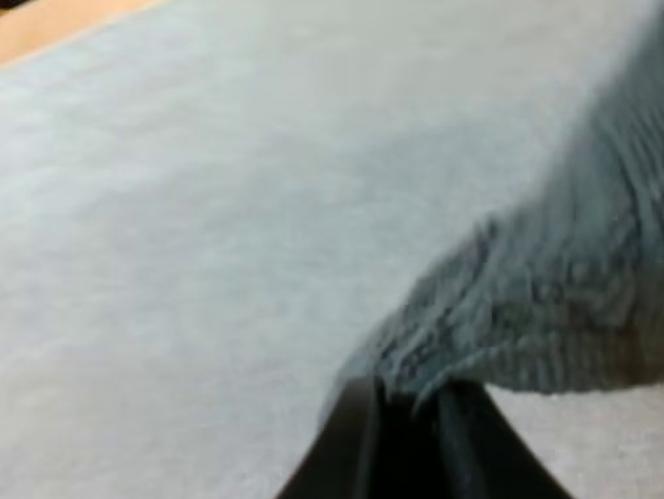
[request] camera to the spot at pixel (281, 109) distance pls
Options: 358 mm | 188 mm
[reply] 358 mm
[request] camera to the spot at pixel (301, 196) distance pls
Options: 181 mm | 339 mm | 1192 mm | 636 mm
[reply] 339 mm
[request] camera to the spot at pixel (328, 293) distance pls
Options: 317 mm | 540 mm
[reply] 317 mm
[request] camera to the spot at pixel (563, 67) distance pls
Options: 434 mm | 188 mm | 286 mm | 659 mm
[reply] 286 mm
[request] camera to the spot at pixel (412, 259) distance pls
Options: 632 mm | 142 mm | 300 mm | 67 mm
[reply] 300 mm
